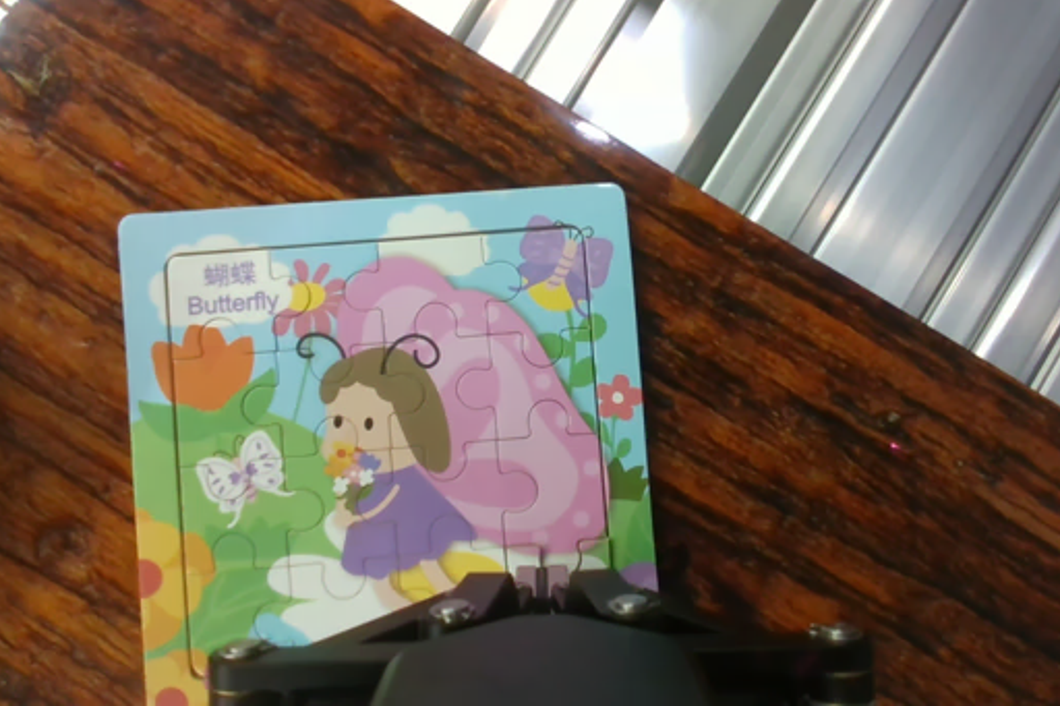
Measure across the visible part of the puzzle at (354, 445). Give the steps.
True size ≈ 14.7 cm
Opposite edges: (136, 460), (642, 426)
Apparent size = √((642 − 136)² + (460 − 426)²) = 507 px
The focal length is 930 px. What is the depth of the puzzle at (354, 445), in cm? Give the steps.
Depth = focal length × true size / apparent size = 930 × 14.7 / 507 = 27.0 cm
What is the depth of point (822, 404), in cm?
28.3
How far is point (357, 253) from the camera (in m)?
0.276
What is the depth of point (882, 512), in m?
0.282
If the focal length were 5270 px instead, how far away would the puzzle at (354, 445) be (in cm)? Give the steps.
Depth = focal length × true size / apparent size = 5270 × 14.7 / 507 = 152.8 cm
